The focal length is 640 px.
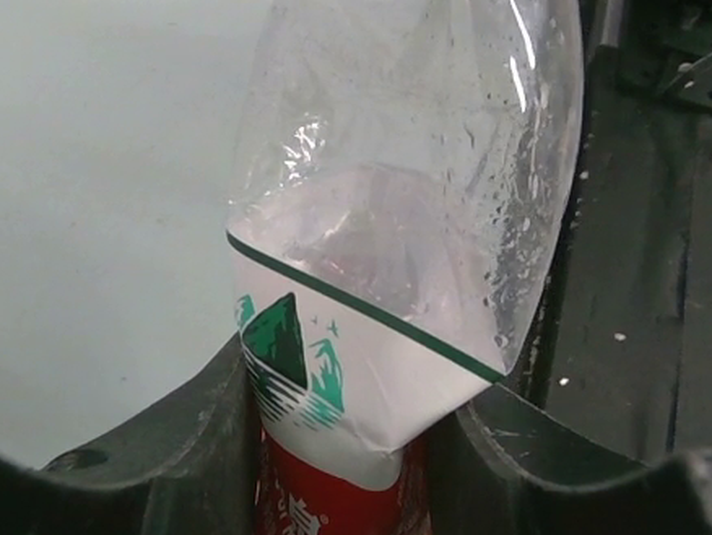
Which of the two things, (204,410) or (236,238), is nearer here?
(204,410)

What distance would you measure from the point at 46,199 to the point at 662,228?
0.313 metres

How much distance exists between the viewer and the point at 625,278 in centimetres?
31.9

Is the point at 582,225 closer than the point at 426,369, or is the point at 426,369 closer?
the point at 426,369

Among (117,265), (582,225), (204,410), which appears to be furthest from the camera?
(582,225)

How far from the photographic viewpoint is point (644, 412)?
0.953ft

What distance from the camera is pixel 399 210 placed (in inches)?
4.07

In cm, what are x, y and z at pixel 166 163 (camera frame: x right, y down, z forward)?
(-9.6, -5.3, 32.2)

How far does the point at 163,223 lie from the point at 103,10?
0.144 meters

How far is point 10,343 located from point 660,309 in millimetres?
305

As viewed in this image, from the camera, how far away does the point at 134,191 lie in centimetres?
31.3

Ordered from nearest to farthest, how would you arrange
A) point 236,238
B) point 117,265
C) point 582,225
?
1. point 236,238
2. point 117,265
3. point 582,225

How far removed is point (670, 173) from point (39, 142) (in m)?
0.335

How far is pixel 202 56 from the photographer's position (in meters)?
0.352

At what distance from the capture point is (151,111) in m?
0.334

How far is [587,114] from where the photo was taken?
1.178ft

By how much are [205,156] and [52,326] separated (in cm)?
11.0

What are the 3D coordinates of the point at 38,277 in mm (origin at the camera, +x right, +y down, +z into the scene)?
(-146, 4, 290)

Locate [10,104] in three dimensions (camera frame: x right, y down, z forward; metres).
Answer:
(-0.180, -0.085, 0.326)

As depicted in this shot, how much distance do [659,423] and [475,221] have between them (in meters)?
0.237

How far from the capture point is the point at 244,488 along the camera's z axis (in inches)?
4.12

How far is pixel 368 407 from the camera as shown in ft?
0.329

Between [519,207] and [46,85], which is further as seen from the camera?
[46,85]
